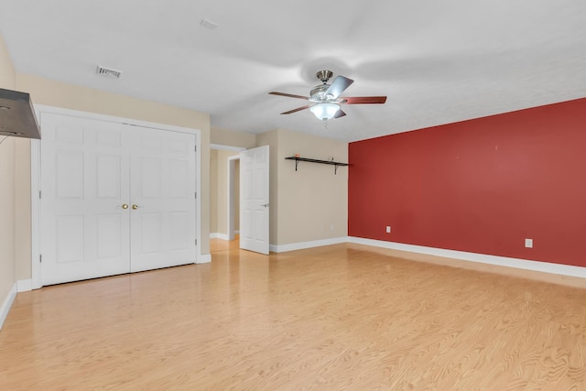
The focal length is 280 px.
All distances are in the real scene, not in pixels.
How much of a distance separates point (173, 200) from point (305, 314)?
2.81 metres

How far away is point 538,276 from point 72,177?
6.36m

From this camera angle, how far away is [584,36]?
238 centimetres

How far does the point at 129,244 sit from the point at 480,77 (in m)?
4.96

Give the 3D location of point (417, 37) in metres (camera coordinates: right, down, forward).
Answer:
(1.06, -1.35, 2.39)

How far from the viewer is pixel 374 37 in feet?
7.87

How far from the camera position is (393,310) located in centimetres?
274

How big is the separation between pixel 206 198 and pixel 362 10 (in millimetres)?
3548

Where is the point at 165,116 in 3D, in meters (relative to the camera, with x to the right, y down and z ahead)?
(-1.93, -1.19, 4.23)

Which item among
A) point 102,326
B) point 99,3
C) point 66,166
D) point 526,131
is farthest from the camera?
point 526,131

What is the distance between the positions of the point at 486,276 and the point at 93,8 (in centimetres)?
522

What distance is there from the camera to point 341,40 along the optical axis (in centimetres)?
246

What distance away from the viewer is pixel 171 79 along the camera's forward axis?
328cm

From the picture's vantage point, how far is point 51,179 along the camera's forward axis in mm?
3400

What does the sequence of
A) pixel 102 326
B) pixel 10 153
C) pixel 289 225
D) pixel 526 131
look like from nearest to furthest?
pixel 102 326
pixel 10 153
pixel 526 131
pixel 289 225

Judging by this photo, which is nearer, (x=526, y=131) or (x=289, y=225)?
(x=526, y=131)

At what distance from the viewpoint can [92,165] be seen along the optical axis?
3.65 metres

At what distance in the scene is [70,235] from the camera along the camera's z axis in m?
3.52

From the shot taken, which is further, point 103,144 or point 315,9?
point 103,144

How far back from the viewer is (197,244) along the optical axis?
4590 mm

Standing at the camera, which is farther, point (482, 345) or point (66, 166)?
point (66, 166)

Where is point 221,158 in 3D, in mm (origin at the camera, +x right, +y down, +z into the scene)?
(-1912, -975, 7465)

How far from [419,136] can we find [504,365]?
459 cm
